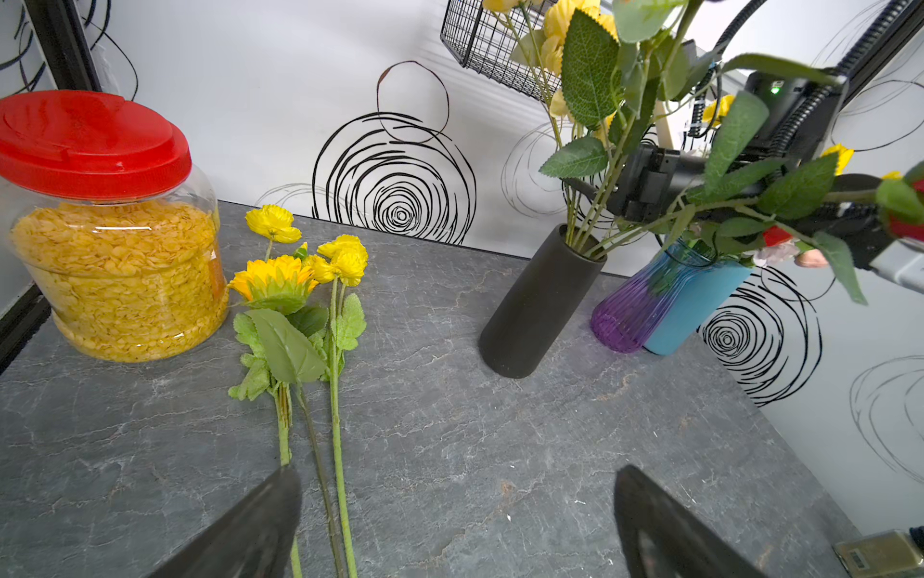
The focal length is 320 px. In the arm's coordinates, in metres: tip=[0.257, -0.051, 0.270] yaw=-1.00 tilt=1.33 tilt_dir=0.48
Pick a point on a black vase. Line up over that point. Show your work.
Black vase: pixel (544, 297)
Spot straight below the gripper: below the picture
Gap right in the picture ~ 0.150 m
Gap up in the picture ~ 0.246 m
Picture right, in the arm's axes = (cos(yaw), sin(yaw)) = (cos(-1.00), sin(-1.00)) = (0.540, -0.841)
Picture up, in the arm's axes = (-sin(yaw), cos(yaw)) = (0.841, 0.540)
Move = gap right * picture right + gap up * picture up = 0.150 * (0.540, -0.841) + 0.246 * (0.841, 0.540) = (0.288, 0.007) m
New position = tip + move = (0.257, -0.051) + (0.288, 0.007) = (0.545, -0.044) m
Length of the move = sqrt(0.288**2 + 0.007**2) = 0.288 m
Lined up to begin with (within 0.02 m)? 0.288 >= 0.02, so no
